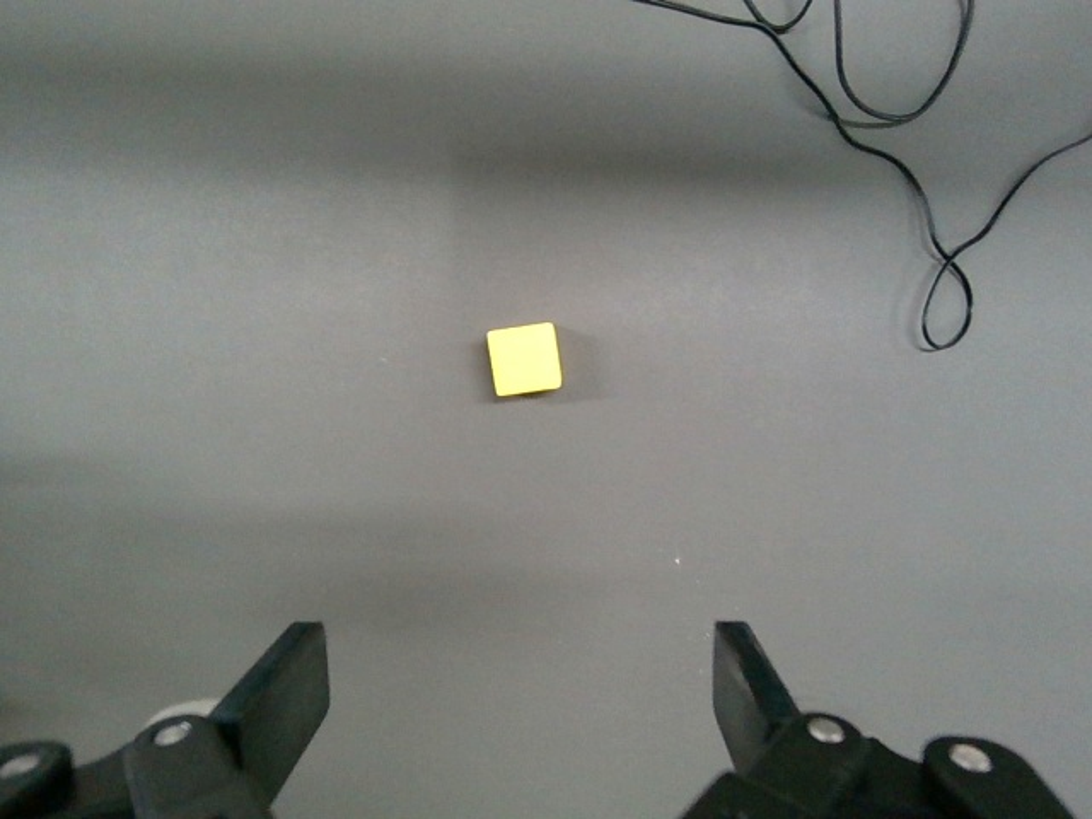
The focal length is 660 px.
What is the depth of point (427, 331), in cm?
54.8
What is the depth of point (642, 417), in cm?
55.0
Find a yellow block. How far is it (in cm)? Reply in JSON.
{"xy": [524, 357], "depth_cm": 50.4}
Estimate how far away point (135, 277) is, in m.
0.55
